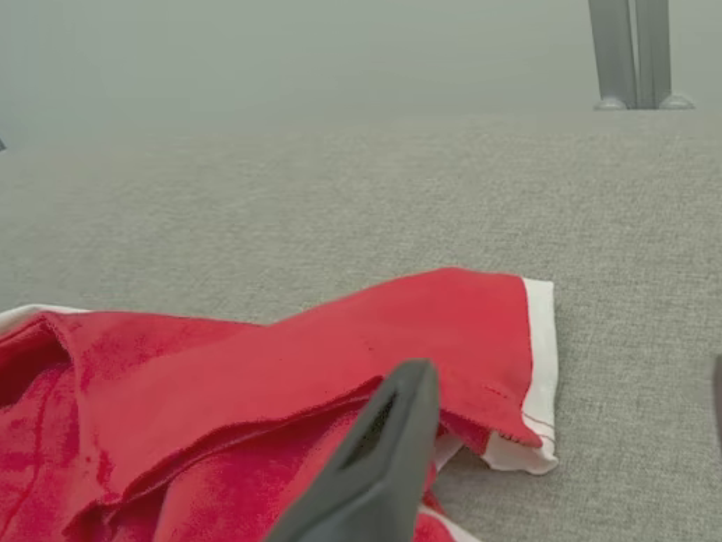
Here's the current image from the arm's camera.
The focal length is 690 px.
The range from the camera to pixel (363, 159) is 0.43 m.
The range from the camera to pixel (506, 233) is 0.31 m.
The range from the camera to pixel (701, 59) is 0.62 m.
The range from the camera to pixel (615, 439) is 0.21 m.
